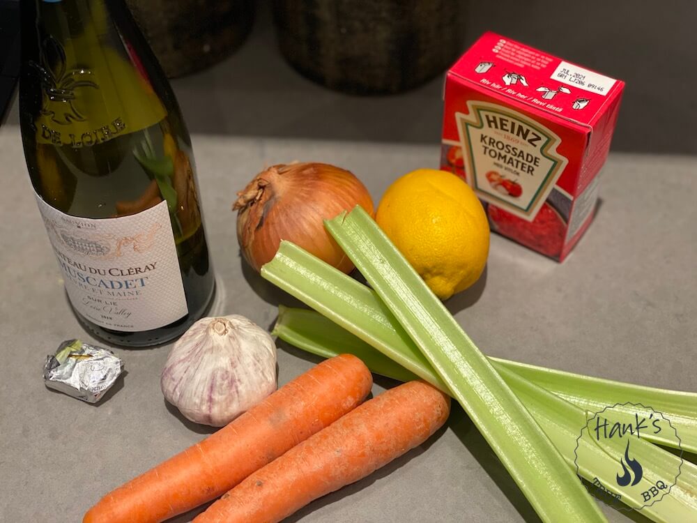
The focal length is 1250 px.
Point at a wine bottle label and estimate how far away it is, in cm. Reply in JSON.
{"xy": [120, 267], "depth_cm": 64.2}
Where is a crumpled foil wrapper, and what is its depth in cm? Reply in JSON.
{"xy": [81, 370], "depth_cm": 67.6}
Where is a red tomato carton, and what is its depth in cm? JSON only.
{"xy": [528, 139], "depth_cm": 69.3}
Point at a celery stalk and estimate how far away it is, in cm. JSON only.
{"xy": [332, 341], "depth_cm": 69.4}
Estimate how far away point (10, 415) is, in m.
0.68
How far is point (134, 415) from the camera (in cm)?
67.9
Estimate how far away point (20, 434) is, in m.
0.67
